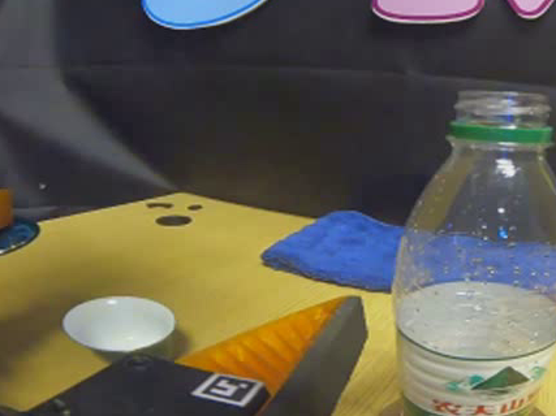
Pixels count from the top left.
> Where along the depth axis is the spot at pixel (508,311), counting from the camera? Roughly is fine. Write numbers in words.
twelve centimetres
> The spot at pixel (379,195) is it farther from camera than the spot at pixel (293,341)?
yes
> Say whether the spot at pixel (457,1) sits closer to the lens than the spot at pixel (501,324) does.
no
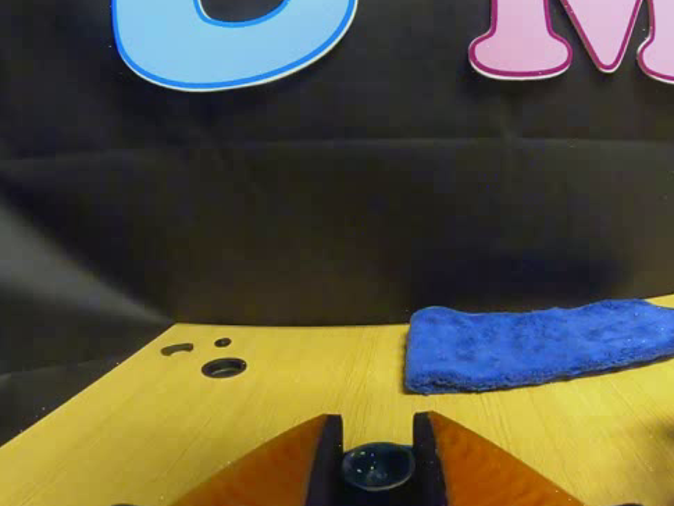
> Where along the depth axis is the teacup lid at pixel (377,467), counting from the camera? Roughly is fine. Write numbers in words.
thirteen centimetres
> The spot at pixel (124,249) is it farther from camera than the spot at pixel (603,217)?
yes
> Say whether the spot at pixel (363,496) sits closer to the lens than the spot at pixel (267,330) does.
yes
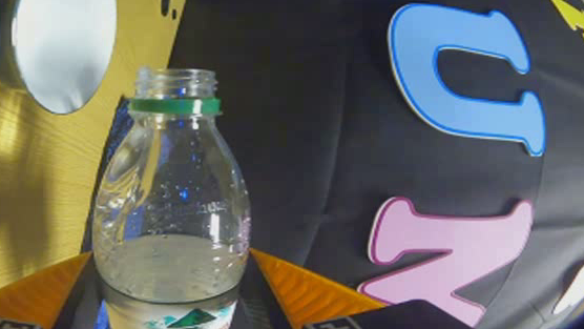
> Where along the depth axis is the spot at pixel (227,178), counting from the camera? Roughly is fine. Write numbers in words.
twelve centimetres
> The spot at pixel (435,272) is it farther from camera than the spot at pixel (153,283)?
yes
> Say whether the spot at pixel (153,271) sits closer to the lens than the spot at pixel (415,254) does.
yes
